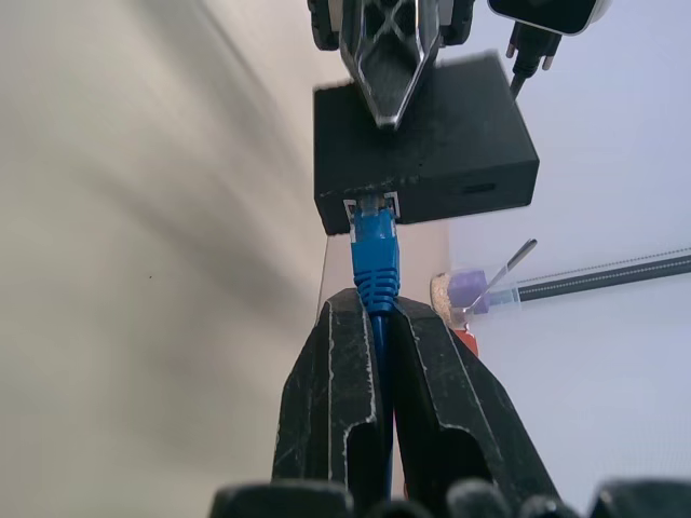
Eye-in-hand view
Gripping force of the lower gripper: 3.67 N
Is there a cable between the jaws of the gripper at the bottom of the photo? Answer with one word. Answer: Yes
Please estimate how far the small black box seen at column 433, row 140 lies from the point at column 557, row 357. Report lengths in centimeters. Answer: 70.6
Work out which of the point at column 490, row 420 and the point at column 380, row 158 is closer to the camera. Answer: point at column 490, row 420
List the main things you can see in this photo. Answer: Grippers, black box, blue cable, black plug, clear tube
Between the point at column 586, row 367 and the small black box seen at column 433, row 140, which is at greater depth? Answer: point at column 586, row 367
Guess how far the point at column 179, row 150 is from the lens. Report lengths in centimeters. Answer: 18.7
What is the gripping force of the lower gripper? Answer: 3.67 N
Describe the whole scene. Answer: A dark gripper holds a blue cable by its connector, which is at a port on a black box. Another gripper at the top of the view is against the box. Pale surfaces fill the background, with a black plug at the upper right and a clear tube with a purple part at the right.
